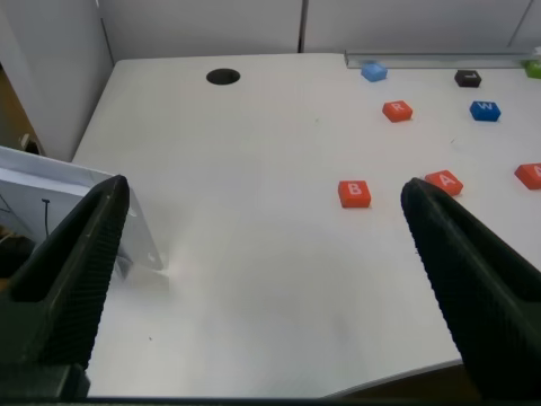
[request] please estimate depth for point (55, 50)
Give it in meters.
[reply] 0.440 meters
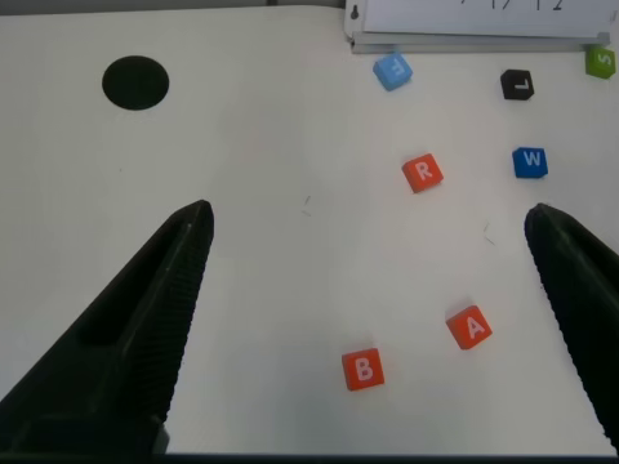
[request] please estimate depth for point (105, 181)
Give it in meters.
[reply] 0.371 meters
